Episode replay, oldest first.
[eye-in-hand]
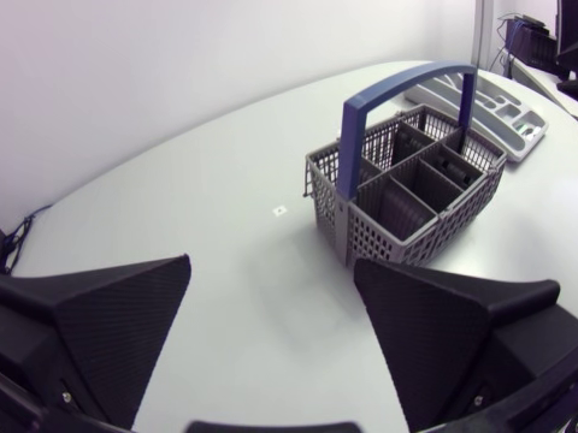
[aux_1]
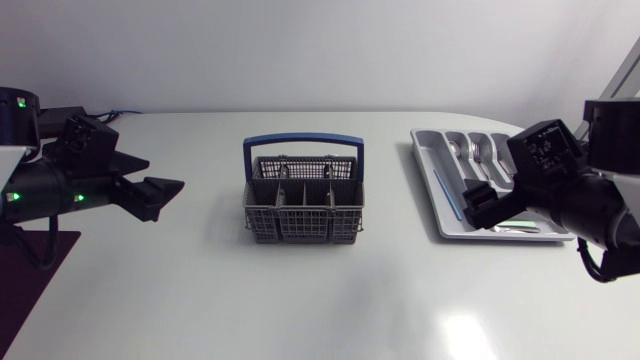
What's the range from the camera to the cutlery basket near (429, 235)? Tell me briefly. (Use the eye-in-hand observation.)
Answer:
Roughly 22.4 centimetres from the viewpoint.
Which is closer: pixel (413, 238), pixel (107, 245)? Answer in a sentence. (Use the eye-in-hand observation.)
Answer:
That would be pixel (413, 238).
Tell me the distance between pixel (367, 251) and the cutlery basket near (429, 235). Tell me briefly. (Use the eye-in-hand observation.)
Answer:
Around 6.3 centimetres.
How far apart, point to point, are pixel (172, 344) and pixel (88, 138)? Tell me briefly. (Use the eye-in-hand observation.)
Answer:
About 52.0 centimetres, straight-line.
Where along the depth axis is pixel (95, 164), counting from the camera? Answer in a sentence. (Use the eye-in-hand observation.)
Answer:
Its depth is about 54.8 centimetres.
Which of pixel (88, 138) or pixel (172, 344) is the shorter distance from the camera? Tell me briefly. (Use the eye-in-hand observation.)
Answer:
Pixel (172, 344), it seems.
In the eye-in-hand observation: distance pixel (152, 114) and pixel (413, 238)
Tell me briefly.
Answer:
Straight line: 61.0 centimetres.
